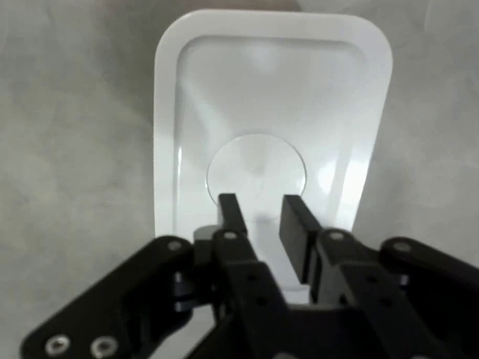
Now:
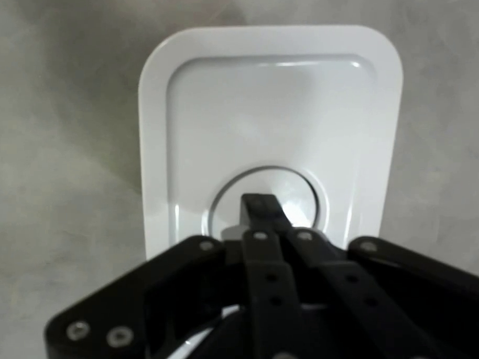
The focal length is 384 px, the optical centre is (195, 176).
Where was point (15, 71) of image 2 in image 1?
[81, 8]
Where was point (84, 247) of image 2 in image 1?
[133, 173]
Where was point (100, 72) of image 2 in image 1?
[154, 11]
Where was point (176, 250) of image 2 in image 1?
on the gripper
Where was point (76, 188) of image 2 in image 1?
[128, 119]
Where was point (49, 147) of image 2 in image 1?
[107, 80]
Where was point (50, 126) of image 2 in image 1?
[108, 61]
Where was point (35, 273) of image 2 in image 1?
[91, 191]
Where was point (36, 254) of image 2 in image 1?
[93, 175]
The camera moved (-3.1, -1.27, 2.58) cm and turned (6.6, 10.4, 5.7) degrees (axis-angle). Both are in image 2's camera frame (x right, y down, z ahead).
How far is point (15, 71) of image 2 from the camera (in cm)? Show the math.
In image 1: (81, 8)
Lens distortion: small
Corrected for the turn = (81, 8) rotated by (-6.6, -10.4, -5.7) degrees = (-8, 64)
Parallax in x = -8 - 15 = -23 px
Pixels from centre = -8 - 195 = -203 px
Depth = (focal length * move right - pixels from centre * move ahead) / parallax = (384 * (-3.1) - (-203) * 2.58) / (-23) = (-1190.4 - (-523.74)) / (-23) = -666.66 / (-23) = 29.0 cm
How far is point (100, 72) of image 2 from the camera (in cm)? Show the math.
In image 1: (154, 11)
Lens distortion: small
Corrected for the turn = (154, 11) rotated by (-6.6, -10.4, -5.7) degrees = (70, 64)
Parallax in x = 70 - 100 = -30 px
Pixels from centre = 70 - 195 = -125 px
Depth = (focal length * move right - pixels from centre * move ahead) / parallax = (384 * (-3.1) - (-125) * 2.58) / (-30) = (-1190.4 - (-322.5)) / (-30) = -867.9 / (-30) = 28.9 cm
